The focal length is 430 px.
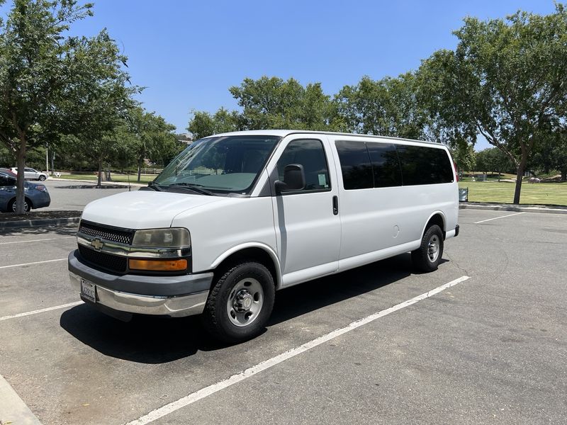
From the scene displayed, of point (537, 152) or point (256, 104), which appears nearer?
point (537, 152)

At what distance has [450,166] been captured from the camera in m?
7.46

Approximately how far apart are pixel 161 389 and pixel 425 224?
15.6ft

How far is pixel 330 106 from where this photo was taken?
3666cm

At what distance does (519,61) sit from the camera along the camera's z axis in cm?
1972

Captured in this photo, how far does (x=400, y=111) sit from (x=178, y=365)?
3378cm

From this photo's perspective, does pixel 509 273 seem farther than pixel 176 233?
Yes

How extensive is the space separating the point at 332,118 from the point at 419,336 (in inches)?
1352

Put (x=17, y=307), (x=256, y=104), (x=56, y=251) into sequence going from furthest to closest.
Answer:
(x=256, y=104) → (x=56, y=251) → (x=17, y=307)

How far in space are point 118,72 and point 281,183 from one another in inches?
422

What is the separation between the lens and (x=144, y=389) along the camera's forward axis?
331 cm

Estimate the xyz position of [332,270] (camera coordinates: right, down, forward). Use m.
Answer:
(0.57, 0.67, 4.97)

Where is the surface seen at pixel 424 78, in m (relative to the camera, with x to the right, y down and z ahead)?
(7.72, -7.33, 23.67)

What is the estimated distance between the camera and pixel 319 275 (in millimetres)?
4824

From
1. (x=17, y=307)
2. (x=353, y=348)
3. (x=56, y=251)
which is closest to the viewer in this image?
(x=353, y=348)

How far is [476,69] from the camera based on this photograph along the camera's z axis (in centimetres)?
2161

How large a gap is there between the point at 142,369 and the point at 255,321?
1.12 metres

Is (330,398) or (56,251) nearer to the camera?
(330,398)

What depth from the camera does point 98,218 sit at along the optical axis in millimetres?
4035

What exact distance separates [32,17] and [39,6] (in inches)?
21.8

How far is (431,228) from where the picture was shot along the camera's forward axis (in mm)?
6949

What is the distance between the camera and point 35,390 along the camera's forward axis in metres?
3.27

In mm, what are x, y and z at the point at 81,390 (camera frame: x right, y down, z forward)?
(-1534, 1351, 3270)
